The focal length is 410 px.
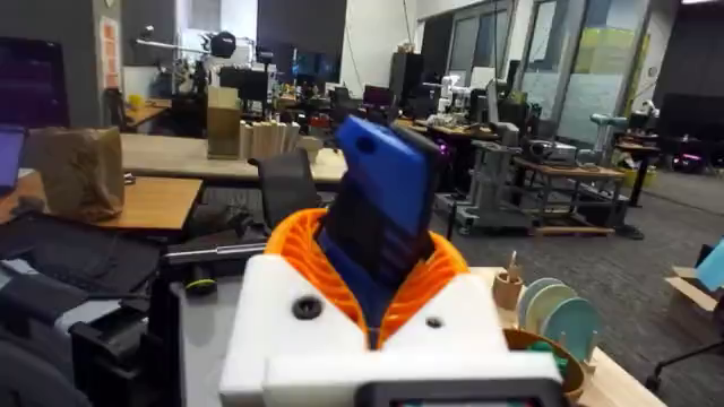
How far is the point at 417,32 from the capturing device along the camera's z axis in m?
7.27

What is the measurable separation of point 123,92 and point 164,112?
1.28 m

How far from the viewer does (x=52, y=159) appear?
1199mm

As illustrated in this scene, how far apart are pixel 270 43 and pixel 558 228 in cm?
477.6

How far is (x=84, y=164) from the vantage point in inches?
47.79

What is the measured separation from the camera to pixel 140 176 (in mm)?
1785

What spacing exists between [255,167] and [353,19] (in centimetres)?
524.6

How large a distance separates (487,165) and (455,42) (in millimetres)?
3593

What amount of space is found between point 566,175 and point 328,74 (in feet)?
13.48

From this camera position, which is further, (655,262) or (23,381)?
(655,262)

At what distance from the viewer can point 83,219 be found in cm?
127.7

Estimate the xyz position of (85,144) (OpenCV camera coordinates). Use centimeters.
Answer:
(-81.4, -15.5, 119.6)

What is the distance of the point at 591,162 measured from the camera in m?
4.75

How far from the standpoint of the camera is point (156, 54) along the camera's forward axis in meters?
6.17

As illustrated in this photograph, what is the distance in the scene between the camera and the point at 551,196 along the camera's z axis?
522.9 centimetres

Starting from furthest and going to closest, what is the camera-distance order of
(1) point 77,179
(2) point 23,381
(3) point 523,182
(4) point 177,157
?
(3) point 523,182
(4) point 177,157
(1) point 77,179
(2) point 23,381

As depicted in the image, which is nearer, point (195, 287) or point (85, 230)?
point (195, 287)

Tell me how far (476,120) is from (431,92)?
68.27 inches

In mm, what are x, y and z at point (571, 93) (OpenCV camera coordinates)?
(2853, -1457, 5762)

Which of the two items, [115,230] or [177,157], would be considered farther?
[177,157]

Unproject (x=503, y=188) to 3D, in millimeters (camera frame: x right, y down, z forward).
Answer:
(1410, -98, 4260)

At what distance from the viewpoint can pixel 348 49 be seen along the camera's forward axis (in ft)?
22.41

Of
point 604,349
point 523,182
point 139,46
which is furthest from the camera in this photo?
point 139,46
